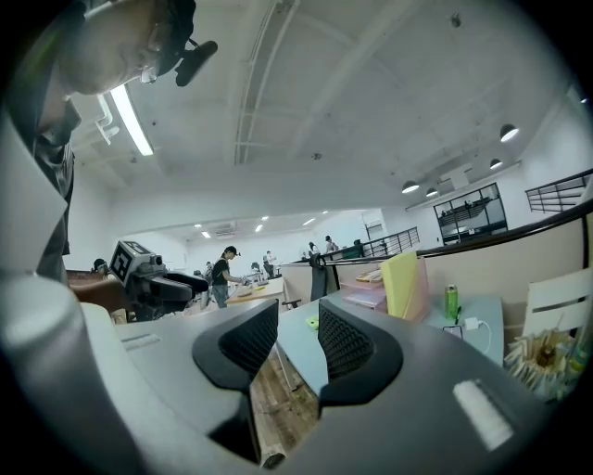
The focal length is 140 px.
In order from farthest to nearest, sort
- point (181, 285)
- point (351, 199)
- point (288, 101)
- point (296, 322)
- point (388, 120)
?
point (351, 199) → point (388, 120) → point (288, 101) → point (296, 322) → point (181, 285)

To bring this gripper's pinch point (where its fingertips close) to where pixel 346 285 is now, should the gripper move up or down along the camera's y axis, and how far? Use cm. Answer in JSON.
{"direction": "down", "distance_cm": 22.5}

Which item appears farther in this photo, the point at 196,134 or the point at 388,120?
the point at 388,120

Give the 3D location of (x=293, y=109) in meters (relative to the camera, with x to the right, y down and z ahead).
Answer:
(-0.065, -2.183, 2.053)

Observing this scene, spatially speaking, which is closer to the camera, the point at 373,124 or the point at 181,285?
the point at 181,285

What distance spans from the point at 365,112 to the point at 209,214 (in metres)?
3.892

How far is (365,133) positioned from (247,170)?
2.997 m

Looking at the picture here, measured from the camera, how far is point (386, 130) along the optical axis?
8.806 feet

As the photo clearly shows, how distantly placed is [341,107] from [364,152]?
1.762 m

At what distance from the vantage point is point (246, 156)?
2.747m

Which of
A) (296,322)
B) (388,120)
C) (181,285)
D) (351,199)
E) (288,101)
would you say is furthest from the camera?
(351,199)

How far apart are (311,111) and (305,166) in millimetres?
1514

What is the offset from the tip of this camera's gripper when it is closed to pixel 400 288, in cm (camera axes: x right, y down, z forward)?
(43.7, 18.2, 37.2)

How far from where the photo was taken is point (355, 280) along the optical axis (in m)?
0.685

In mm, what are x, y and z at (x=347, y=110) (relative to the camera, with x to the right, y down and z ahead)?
(1033, -2439, 2221)

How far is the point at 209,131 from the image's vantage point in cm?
193.1

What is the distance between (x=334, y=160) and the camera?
376.7cm

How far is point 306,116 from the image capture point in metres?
2.231

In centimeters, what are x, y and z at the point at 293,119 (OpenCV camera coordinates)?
(-6.9, -214.0, 225.4)

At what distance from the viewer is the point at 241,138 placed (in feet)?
7.400

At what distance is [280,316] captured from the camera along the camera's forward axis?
0.987 m

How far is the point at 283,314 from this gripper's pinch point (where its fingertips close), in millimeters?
1116

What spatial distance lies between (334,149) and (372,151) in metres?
1.207

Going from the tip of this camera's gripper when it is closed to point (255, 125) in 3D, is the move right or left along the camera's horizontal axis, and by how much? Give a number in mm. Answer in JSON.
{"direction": "left", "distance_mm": 776}

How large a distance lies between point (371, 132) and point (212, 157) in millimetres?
3725

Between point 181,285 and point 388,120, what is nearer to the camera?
point 181,285

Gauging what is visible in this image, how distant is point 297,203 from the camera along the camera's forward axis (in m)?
3.413
